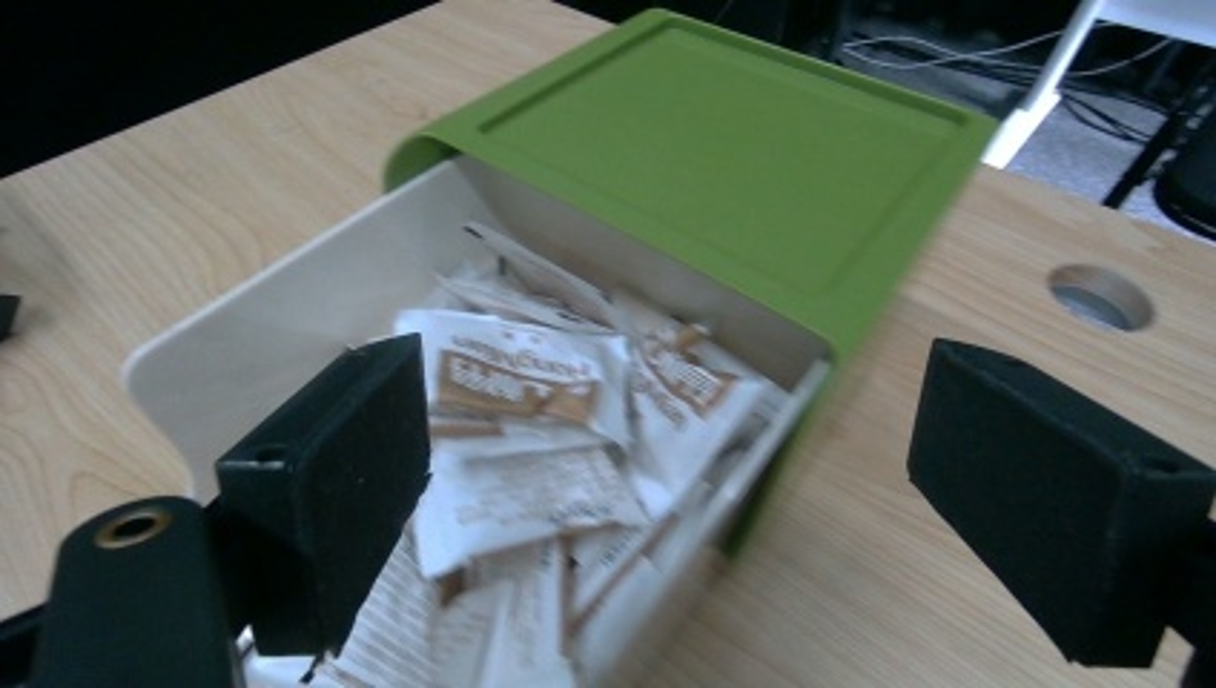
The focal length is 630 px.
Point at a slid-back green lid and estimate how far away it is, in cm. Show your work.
Position in the image: (770, 164)
Edges: (513, 83), (919, 241)
Apparent size = √((919 - 513)² + (241 - 83)²) = 436 px
Real size ≈ 13.5 cm
Distance = focal length · real size / apparent size = 630 · 13.5 / 436 = 19.5 cm
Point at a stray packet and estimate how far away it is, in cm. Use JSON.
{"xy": [517, 371], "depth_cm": 16.5}
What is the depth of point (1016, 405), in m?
0.073
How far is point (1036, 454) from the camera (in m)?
0.071
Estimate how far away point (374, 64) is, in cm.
48.4
